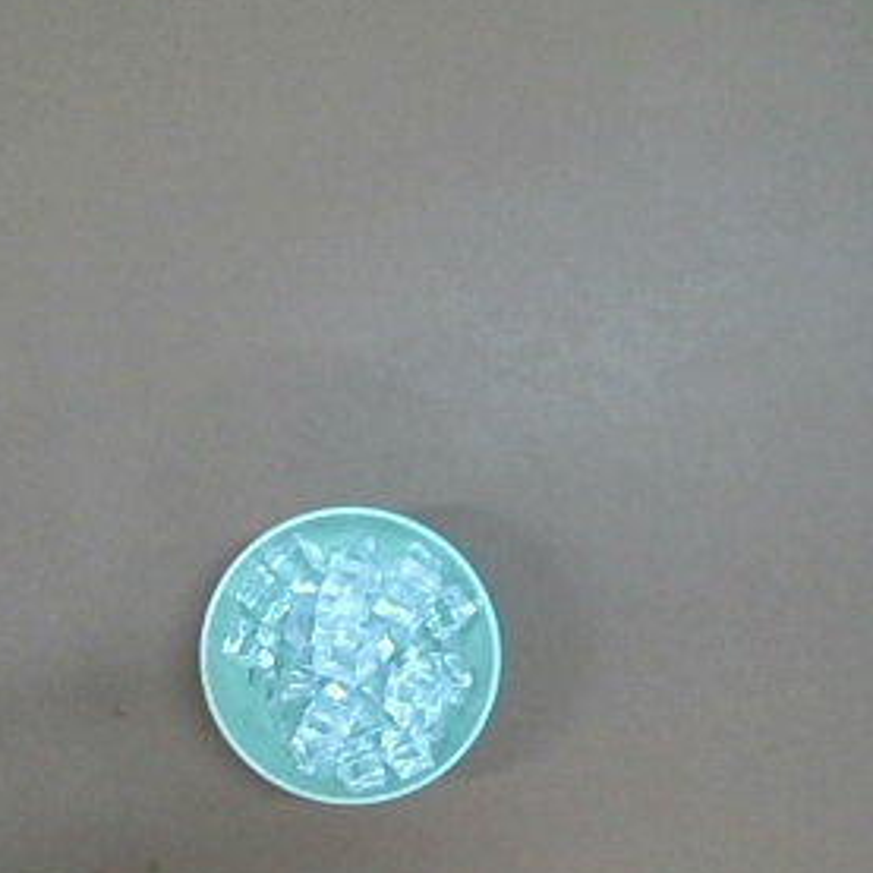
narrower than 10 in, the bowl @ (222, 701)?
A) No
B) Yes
B) Yes

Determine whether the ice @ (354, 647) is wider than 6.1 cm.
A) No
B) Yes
B) Yes

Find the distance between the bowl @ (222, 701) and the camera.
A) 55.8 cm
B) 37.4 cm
A) 55.8 cm

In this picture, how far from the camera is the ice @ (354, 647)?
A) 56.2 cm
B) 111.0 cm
A) 56.2 cm

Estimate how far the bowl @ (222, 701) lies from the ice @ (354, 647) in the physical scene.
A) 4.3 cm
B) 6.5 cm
B) 6.5 cm

